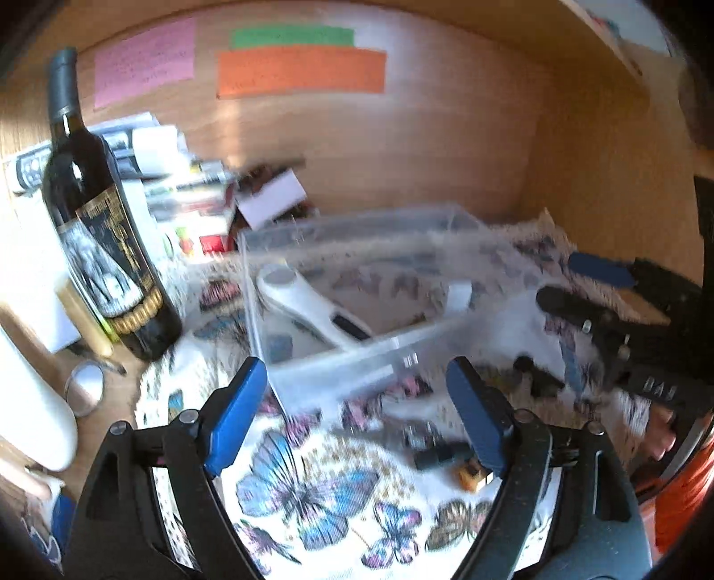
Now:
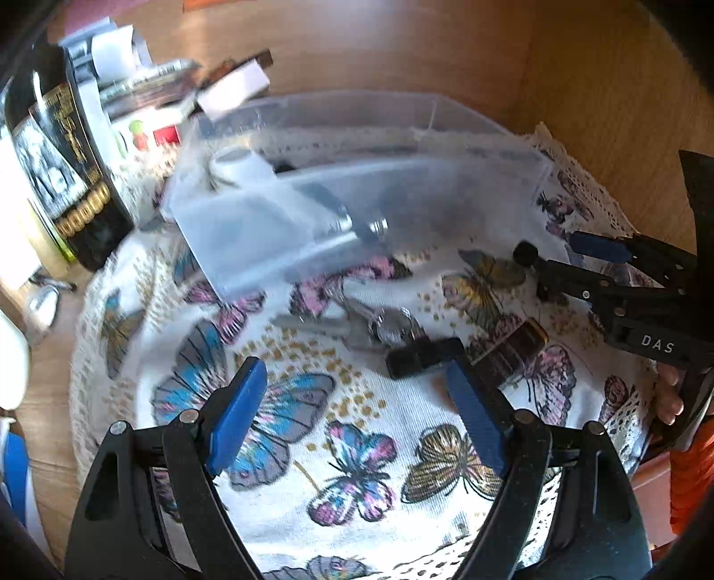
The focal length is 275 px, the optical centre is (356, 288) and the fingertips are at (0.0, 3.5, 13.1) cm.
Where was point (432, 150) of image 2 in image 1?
[448, 255]
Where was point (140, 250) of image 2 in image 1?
[199, 357]
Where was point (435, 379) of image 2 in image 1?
[448, 470]
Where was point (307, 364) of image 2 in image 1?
[358, 463]
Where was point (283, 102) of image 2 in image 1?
[321, 224]
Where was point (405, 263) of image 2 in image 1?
[427, 381]
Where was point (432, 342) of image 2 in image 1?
[447, 443]
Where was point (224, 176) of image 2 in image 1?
[273, 297]
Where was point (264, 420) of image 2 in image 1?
[329, 502]
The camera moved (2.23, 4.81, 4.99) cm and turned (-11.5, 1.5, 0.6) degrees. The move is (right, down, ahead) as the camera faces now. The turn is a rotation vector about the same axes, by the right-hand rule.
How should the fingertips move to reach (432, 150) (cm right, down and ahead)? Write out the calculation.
In image 1: (448, 255)
Lens distortion: too large to triangulate
Depth ≈ 27.9 cm
Right of the camera ≈ 8.7 cm
Down from the camera ≈ -15.9 cm
Offset = (right, down, depth) − fingertips = (8.7, -15.9, 27.9) − (0.0, 3.5, 13.1) = (8.7, -19.4, 14.8) cm
Between the fingers? no
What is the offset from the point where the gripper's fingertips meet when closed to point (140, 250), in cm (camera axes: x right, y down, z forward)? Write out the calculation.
In image 1: (199, 357)
Lens distortion: too large to triangulate
Depth ≈ 16.1 cm
Right of the camera ≈ -16.6 cm
Down from the camera ≈ -2.9 cm
Offset = (right, down, depth) − fingertips = (-16.6, -2.9, 16.1) − (0.0, 3.5, 13.1) = (-16.6, -6.4, 3.0) cm
Between the fingers? no
